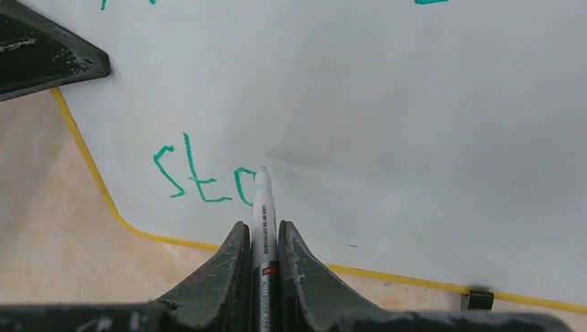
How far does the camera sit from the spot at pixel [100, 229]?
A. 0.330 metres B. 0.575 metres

A

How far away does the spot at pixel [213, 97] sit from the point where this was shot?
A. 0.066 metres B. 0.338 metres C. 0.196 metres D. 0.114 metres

C

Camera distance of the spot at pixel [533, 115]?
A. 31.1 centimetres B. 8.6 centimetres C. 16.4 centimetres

C

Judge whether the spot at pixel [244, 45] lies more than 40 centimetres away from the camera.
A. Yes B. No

B

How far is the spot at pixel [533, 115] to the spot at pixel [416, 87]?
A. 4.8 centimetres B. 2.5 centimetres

A

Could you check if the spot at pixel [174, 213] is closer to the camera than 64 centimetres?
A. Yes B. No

A

